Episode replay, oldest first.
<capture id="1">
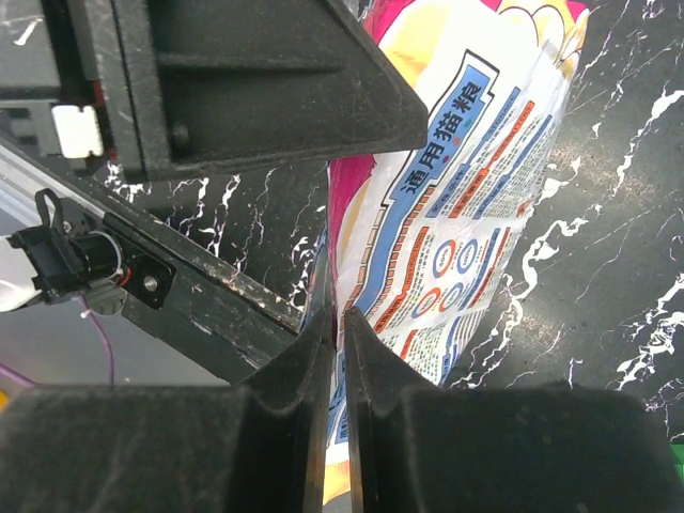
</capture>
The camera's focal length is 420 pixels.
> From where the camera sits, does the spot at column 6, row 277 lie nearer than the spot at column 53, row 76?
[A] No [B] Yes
A
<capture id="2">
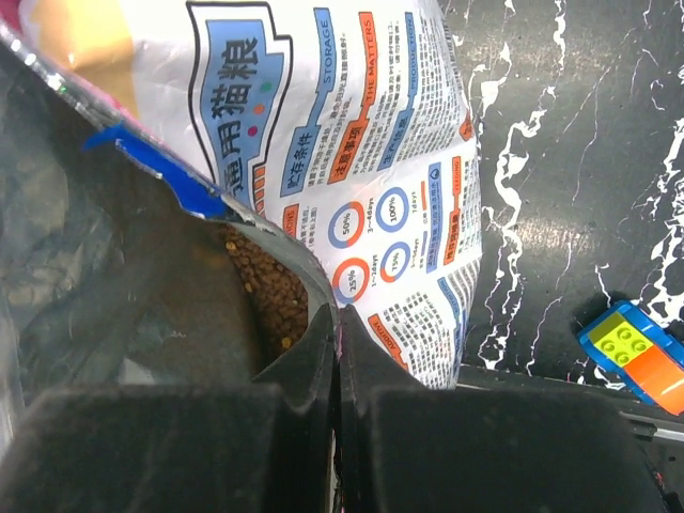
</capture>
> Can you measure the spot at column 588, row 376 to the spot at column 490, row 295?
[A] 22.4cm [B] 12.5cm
B
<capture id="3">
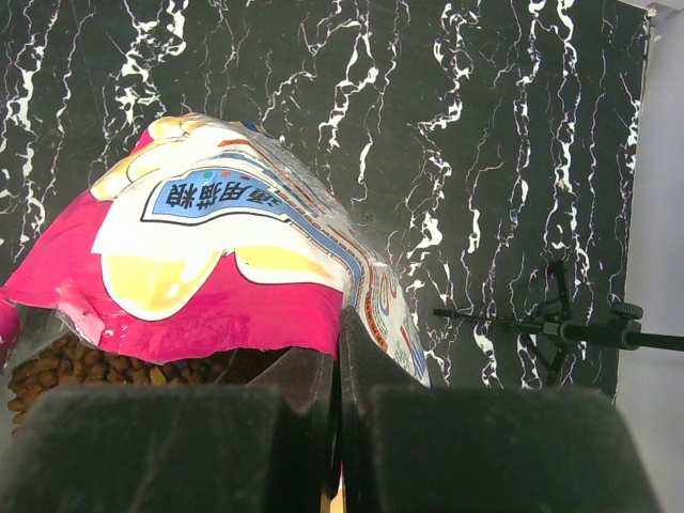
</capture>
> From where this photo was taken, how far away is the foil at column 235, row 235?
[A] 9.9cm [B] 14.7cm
B
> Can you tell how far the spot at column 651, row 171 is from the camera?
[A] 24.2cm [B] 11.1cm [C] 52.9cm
C
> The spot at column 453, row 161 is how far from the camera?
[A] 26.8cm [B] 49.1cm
B
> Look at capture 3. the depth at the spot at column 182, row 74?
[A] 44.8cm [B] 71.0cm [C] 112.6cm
A
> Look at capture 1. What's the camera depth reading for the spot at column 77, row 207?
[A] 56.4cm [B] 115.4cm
A
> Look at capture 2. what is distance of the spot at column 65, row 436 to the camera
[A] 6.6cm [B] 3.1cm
B
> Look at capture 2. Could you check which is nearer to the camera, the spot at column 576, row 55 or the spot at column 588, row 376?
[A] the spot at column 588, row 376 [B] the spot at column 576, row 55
B
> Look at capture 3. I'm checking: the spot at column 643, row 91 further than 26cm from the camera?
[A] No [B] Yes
B
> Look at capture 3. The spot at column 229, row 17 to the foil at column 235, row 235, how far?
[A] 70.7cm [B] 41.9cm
B
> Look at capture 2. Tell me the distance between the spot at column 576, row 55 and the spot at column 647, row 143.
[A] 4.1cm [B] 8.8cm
B
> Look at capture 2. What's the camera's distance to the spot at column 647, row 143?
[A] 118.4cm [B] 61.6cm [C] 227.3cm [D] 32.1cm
D
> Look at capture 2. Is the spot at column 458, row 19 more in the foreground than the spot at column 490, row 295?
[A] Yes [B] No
A
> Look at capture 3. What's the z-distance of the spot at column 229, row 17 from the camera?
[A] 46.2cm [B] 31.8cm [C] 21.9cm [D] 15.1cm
A
